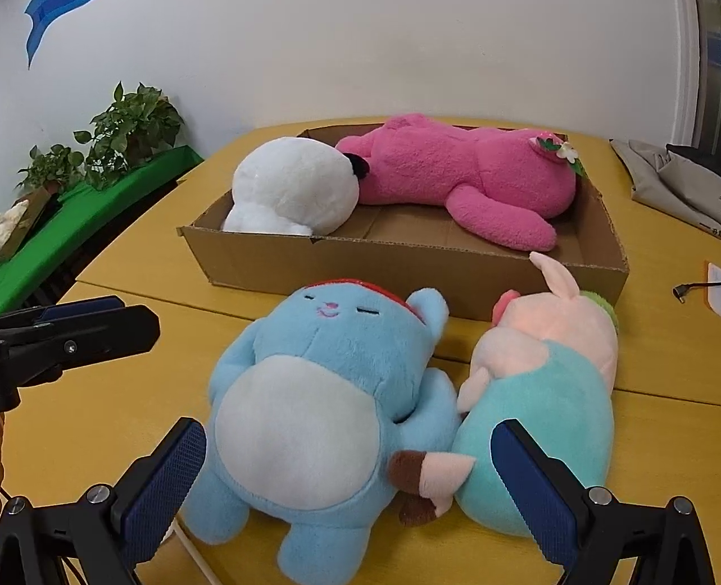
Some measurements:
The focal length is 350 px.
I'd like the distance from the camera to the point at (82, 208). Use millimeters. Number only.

887

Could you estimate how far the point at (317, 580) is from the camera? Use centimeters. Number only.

12.3

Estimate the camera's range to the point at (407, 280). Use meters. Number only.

0.270

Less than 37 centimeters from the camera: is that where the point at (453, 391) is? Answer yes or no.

yes

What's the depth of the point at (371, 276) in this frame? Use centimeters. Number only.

28.0

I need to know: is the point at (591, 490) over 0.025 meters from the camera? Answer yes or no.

yes

